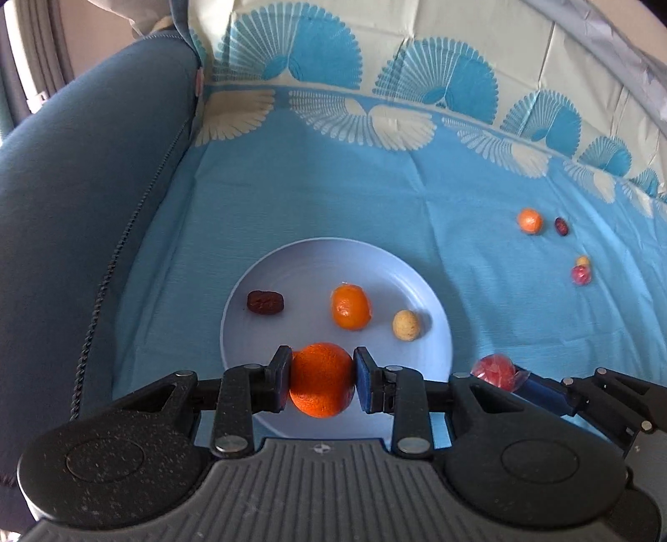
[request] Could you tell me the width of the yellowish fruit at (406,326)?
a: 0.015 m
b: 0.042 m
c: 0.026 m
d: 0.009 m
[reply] c
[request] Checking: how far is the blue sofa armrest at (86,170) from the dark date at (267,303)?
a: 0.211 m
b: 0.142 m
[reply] a
